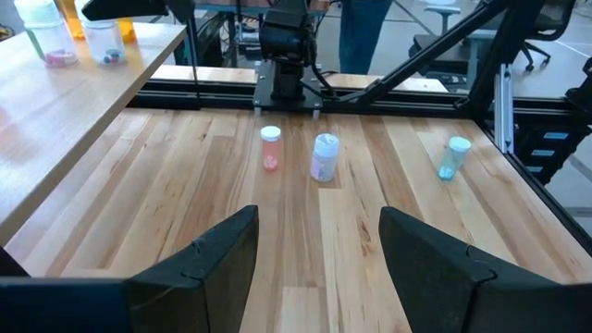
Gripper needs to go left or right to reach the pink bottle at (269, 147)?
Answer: left
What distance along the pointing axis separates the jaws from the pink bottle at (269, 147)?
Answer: 11.5 in
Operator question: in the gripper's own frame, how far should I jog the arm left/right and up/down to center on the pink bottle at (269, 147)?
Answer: left by 1.9 in and down by 2.2 in
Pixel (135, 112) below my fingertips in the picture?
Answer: no
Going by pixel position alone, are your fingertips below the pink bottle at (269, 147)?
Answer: yes
